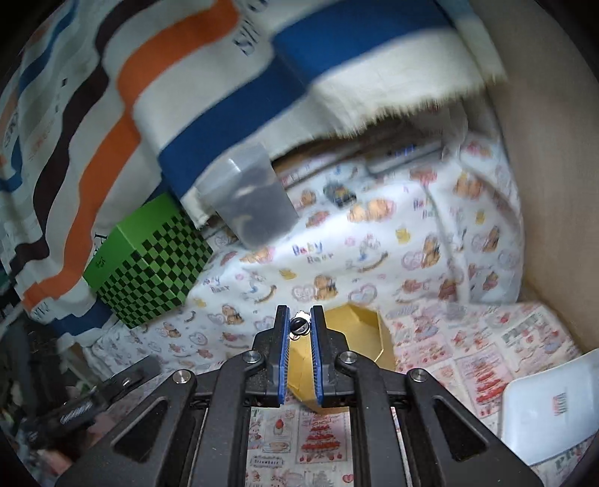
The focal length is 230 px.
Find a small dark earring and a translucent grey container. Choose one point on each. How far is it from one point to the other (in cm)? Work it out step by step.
Small dark earring: at (299, 325), depth ≈ 11.8 cm
Translucent grey container: at (254, 202), depth ≈ 23.5 cm
Gap across the image ≈ 10.3 cm
Depth gap = 23.5 − 11.8 = 11.7 cm
Total distance = √(gap across the image² + depth gap²) = √(10.3² + 11.7²) = 15.6 cm
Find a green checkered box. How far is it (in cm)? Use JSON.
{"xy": [149, 273], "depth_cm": 23.8}
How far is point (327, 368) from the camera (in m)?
0.077
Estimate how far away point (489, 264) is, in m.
0.230
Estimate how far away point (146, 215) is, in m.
0.254
